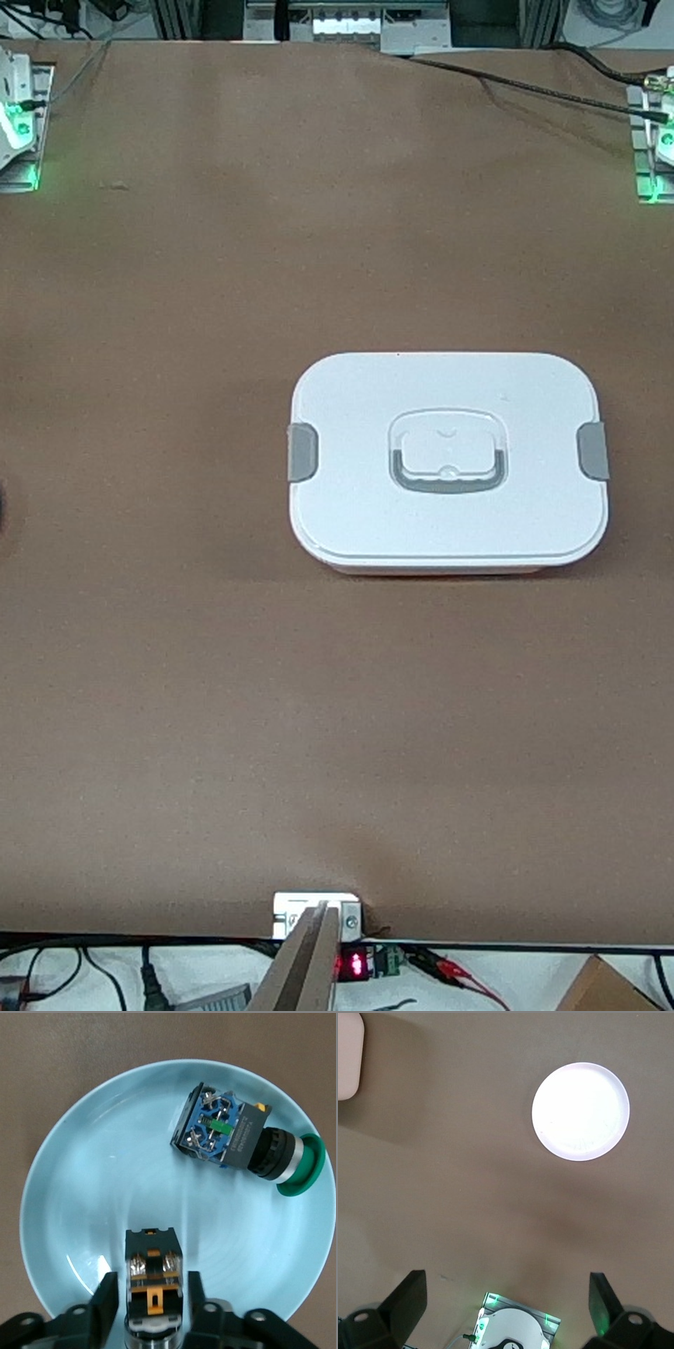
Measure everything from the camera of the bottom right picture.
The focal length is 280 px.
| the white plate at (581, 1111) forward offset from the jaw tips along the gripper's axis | 0.398 metres |
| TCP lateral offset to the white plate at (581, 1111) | 0.118 metres to the right |
